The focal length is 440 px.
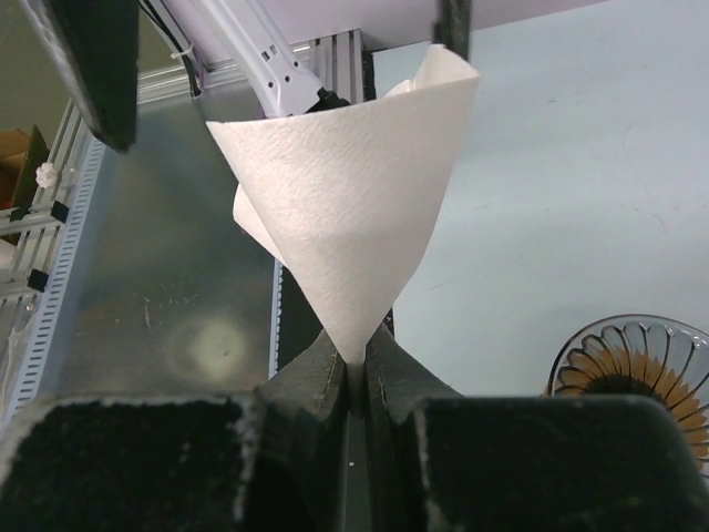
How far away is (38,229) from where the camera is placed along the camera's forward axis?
0.709 meters

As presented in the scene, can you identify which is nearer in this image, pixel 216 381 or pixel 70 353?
pixel 216 381

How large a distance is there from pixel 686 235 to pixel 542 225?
14.7 cm

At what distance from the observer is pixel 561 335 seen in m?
0.454

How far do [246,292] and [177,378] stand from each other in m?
0.136

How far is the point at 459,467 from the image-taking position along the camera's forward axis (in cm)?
3.2

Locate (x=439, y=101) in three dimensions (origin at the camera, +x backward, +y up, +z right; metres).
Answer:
(-0.067, 0.026, 0.012)

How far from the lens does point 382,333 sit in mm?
117

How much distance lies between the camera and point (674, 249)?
462 mm

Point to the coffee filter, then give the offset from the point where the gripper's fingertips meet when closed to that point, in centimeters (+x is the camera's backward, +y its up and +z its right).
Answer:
(355, 200), offset (7.9, 2.8, 0.0)

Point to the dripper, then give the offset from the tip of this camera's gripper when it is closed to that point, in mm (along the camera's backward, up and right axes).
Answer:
(626, 360), offset (-129, -43, 174)

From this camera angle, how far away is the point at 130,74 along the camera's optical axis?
0.128 meters

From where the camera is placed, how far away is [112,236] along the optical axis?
666 millimetres

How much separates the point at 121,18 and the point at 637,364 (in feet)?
1.057

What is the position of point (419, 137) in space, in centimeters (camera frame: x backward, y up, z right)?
(-6.8, 2.1, 0.9)

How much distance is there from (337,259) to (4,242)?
851mm

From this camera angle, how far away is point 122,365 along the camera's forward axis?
565mm

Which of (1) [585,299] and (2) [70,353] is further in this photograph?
(2) [70,353]

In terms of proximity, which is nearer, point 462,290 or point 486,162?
point 462,290
